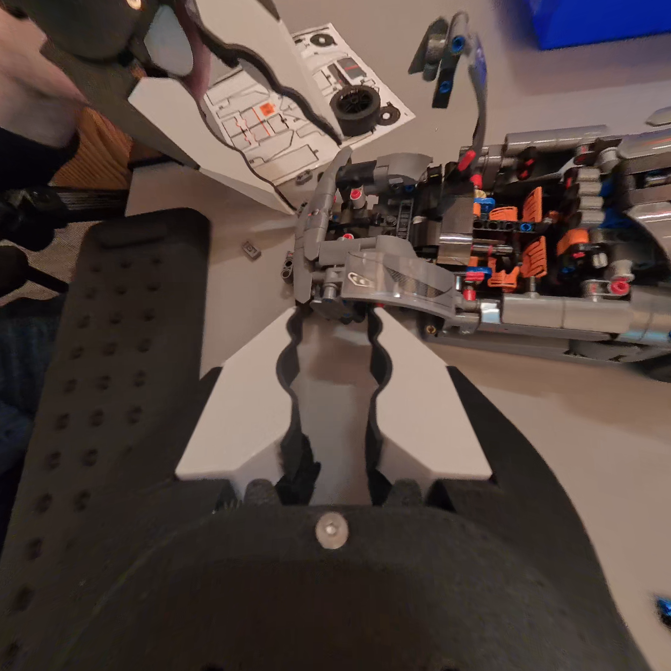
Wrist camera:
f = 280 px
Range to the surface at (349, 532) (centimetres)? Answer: about 5.0 centimetres
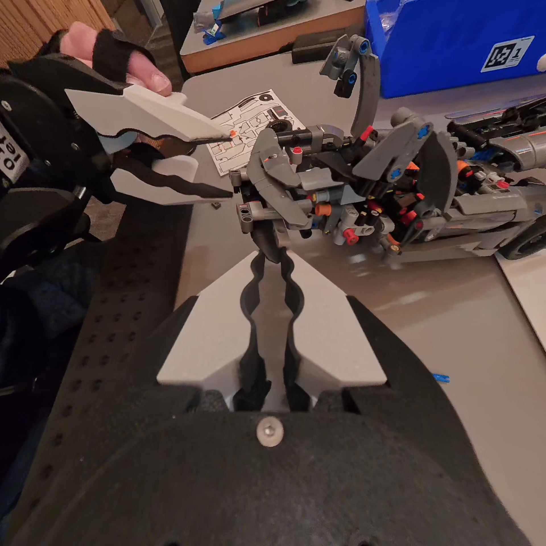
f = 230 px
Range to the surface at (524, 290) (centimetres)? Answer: about 19.4 centimetres
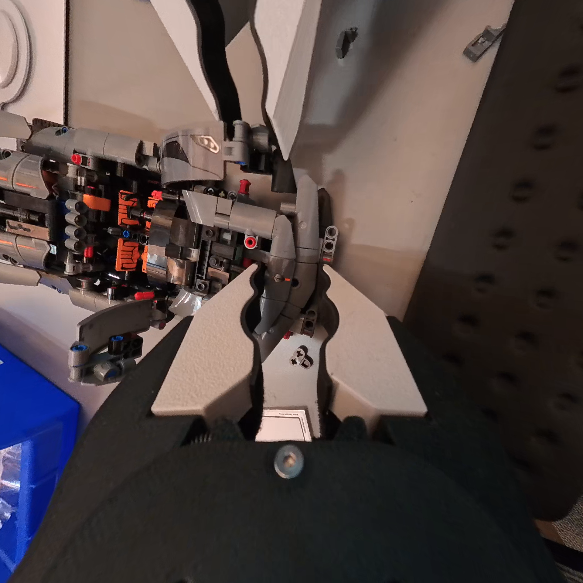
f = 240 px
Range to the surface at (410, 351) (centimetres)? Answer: about 7.9 centimetres
